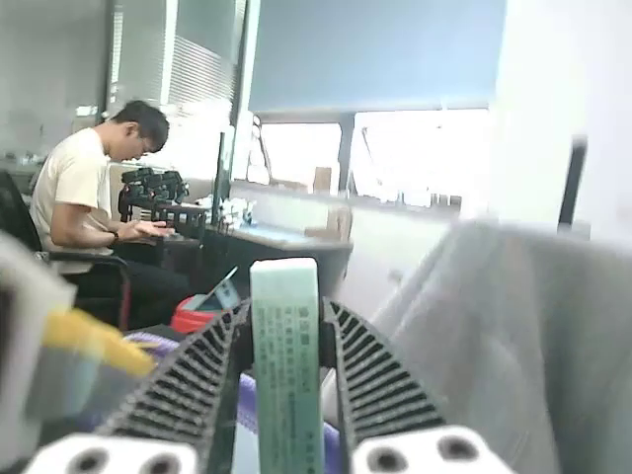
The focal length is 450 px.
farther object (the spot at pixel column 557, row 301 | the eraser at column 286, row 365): the spot at pixel column 557, row 301
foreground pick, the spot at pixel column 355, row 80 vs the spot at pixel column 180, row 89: the spot at pixel column 355, row 80
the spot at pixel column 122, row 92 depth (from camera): 3.28 meters
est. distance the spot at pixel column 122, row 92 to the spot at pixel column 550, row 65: 2.76 meters
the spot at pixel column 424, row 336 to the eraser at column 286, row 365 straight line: 0.36 meters
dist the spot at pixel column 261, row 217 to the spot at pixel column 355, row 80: 1.19 meters
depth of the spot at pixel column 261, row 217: 3.34 meters
